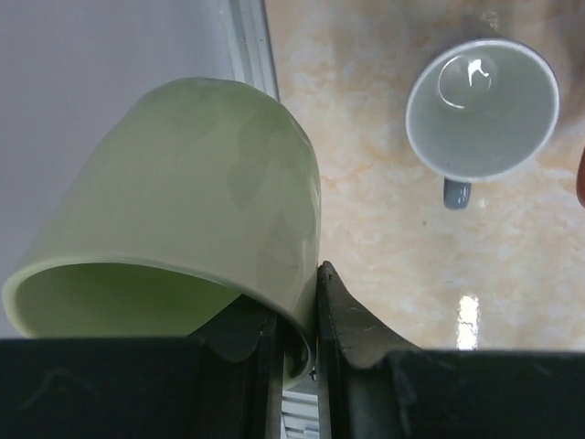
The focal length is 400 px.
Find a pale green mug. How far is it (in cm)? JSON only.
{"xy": [180, 229], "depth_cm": 9.0}
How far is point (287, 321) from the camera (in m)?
0.103
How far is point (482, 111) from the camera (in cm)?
24.8
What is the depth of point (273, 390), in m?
0.083
